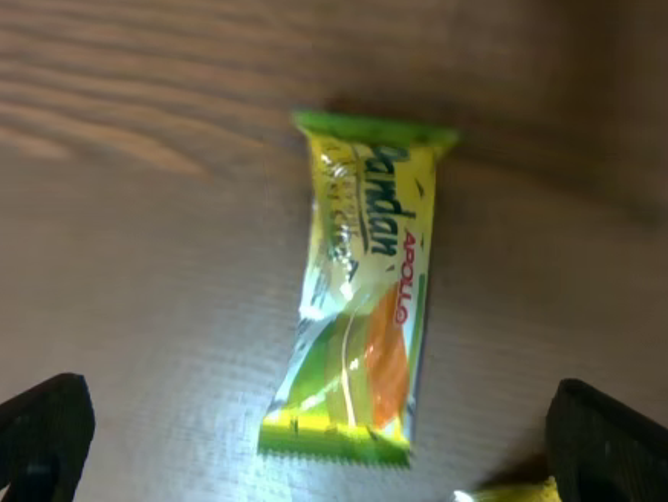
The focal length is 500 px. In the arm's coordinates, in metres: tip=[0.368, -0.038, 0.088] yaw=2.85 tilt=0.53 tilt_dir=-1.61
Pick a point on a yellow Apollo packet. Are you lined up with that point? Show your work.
Yellow Apollo packet: at (340, 412)
Where the gripper would land: (344, 340)
Error right in the picture ≈ -0.002 m
Error up in the picture ≈ -0.025 m
Picture right, in the arm's axes = (cos(yaw), sin(yaw)) = (cos(2.85), sin(2.85)) = (-0.958, 0.287)
Picture up, in the arm's axes = (-sin(yaw), cos(yaw)) = (-0.287, -0.958)
Move = error right · picture right + error up · picture up = -0.002 · (-0.958, 0.287) + (-0.025) · (-0.287, -0.958) = (0.009, 0.023) m
Target = tip + move = (0.368, -0.038) + (0.009, 0.023) = (0.377, -0.015) m
Distance to move = √(0.009² + 0.023²) = 0.025 m
Lined up (within 0.02 m)? 0.025 ≥ 0.02, so no
